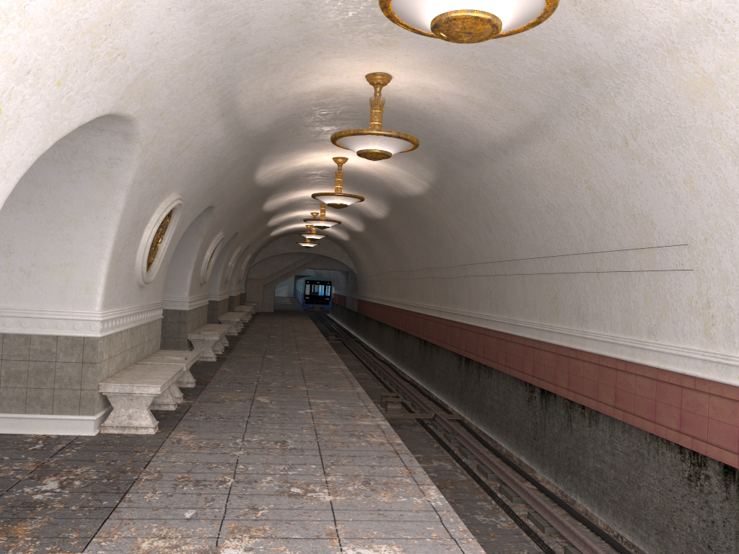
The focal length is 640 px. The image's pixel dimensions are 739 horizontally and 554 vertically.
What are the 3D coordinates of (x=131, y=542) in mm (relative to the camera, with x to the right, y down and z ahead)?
(-1441, 1607, 3878)

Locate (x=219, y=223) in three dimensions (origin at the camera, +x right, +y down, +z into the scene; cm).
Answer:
(-302, -108, 1285)

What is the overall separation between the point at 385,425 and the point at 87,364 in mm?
3328

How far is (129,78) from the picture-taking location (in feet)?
14.7

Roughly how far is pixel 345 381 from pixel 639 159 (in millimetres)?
6322

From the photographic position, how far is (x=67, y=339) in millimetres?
6317

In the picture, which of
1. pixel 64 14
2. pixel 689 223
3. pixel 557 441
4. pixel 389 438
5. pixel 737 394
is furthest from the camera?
pixel 557 441

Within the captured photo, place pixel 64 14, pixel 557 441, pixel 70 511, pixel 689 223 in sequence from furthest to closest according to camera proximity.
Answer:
pixel 557 441 → pixel 689 223 → pixel 70 511 → pixel 64 14

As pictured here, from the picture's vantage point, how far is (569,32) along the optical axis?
203 inches

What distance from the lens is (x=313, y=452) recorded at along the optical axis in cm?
616

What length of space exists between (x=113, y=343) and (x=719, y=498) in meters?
6.11

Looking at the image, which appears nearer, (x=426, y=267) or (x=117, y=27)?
(x=117, y=27)

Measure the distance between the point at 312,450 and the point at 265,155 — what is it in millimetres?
5549

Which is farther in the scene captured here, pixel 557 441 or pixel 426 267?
pixel 426 267

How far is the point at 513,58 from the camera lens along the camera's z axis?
5.97m

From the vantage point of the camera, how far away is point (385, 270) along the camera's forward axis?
22930mm

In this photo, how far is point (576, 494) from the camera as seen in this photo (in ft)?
27.2

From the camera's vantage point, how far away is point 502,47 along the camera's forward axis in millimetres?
5841

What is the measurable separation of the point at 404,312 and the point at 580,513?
12.3 m

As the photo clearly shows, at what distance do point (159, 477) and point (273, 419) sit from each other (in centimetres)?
245

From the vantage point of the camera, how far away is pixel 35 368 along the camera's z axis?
20.6ft

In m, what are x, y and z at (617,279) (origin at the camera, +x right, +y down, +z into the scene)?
(2.79, 0.03, 7.20)

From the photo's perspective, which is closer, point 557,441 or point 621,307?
point 621,307
